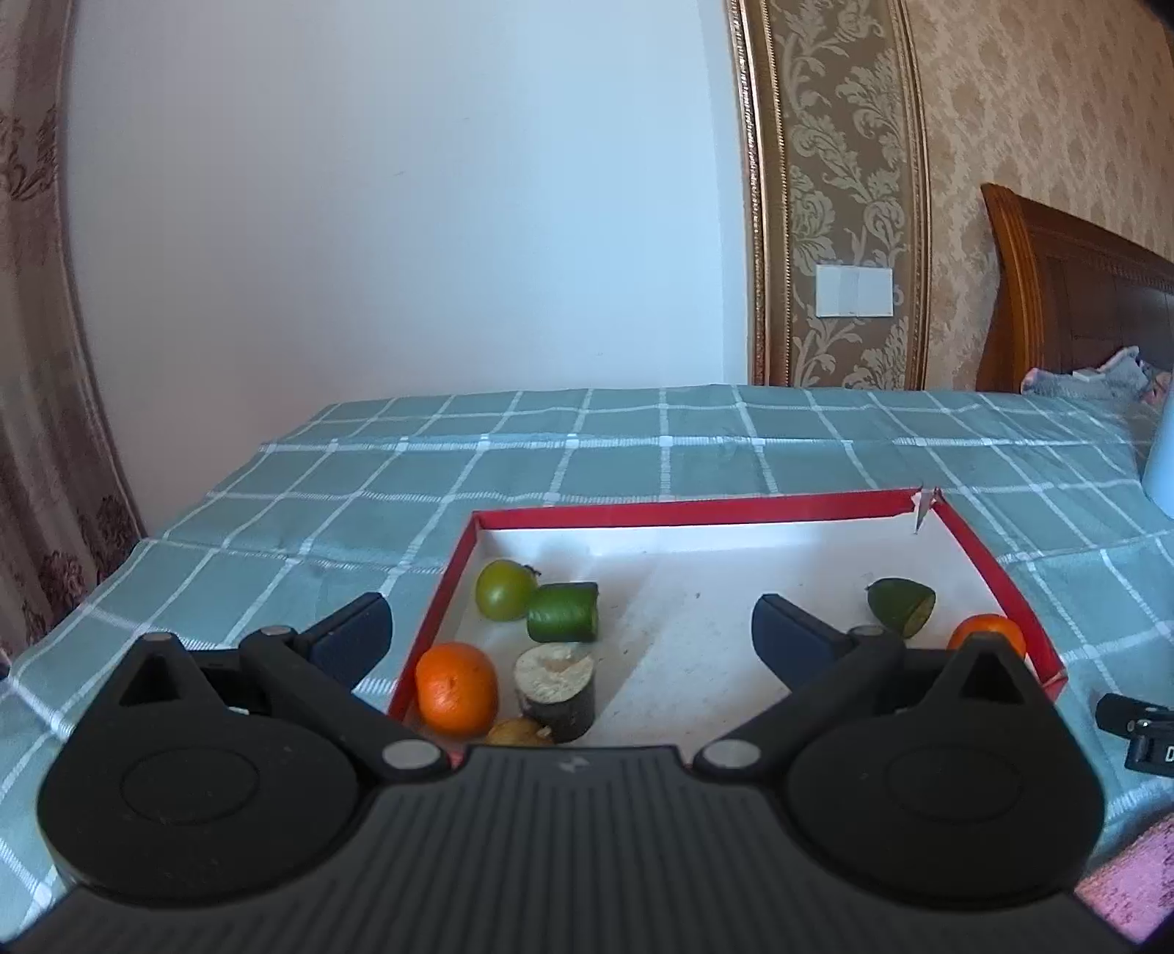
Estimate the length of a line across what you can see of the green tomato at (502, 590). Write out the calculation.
Real span ≈ 3.4 cm
Endpoints: (490, 619), (515, 562)
Span in the image = √((515 - 490)² + (619 - 562)²) = 62 px
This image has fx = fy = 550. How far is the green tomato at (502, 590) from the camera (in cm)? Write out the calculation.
Distance from the camera = focal length × real span / span in the image = 550 × 3.4 / 62 = 30.2 cm
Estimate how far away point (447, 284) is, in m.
0.817
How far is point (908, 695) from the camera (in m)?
0.083
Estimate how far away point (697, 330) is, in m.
0.899
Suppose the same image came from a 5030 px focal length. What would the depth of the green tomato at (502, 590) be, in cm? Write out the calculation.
Distance from the camera = focal length × real span / span in the image = 5030 × 3.4 / 62 = 275.8 cm
